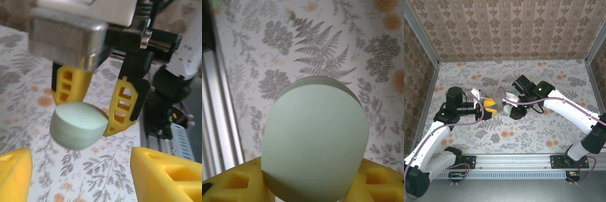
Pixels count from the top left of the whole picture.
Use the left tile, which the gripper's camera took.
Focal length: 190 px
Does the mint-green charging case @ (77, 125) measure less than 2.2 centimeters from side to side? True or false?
False.
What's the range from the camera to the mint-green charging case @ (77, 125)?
5.4 inches.
